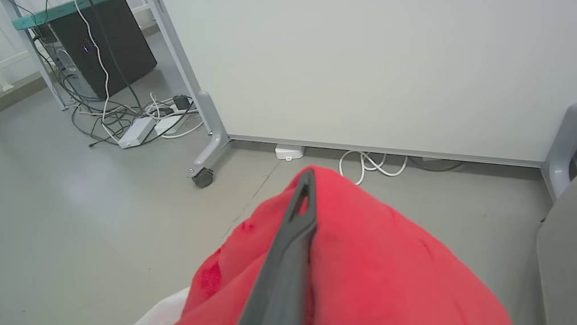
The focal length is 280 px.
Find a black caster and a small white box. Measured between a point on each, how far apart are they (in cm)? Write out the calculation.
Black caster: at (202, 179), depth ≈ 87.2 cm
Small white box: at (289, 152), depth ≈ 91.8 cm
Difference across the image ≈ 28.2 cm
Depth difference = 91.8 - 87.2 = 4.6 cm
Distance = sqrt(difference across the image^2 + depth difference^2) = sqrt(28.2^2 + 4.6^2) = 28.6 cm
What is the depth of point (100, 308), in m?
0.612
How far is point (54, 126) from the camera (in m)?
1.431
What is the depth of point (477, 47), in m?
0.536
